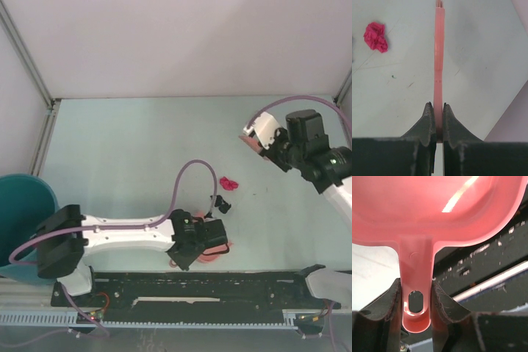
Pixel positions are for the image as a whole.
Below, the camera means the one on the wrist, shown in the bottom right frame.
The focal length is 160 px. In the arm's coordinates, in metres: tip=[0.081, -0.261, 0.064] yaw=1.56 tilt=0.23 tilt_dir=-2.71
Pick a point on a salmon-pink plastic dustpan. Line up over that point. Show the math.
Salmon-pink plastic dustpan: pixel (418, 209)
Spot straight below the gripper: (423, 252)
Offset right in the image ≈ -0.002 m
Offset up in the image ≈ 0.061 m
Image right, in the arm's axes = (cos(yaw), sin(yaw)) = (cos(1.56), sin(1.56)) = (0.011, 1.000)
Image up, in the arm's axes = (-sin(yaw), cos(yaw)) = (-1.000, 0.011)
Move = offset right × image right + offset up × image up = -0.002 × (0.011, 1.000) + 0.061 × (-1.000, 0.011) = (-0.061, -0.001) m
Target = tip + move = (0.081, -0.261) + (-0.061, -0.001) = (0.020, -0.262) m
Distance to move = √((-0.061)² + (-0.001)²) = 0.061 m
Lined up before moving (within 0.02 m)? 0.061 ≥ 0.02, so no
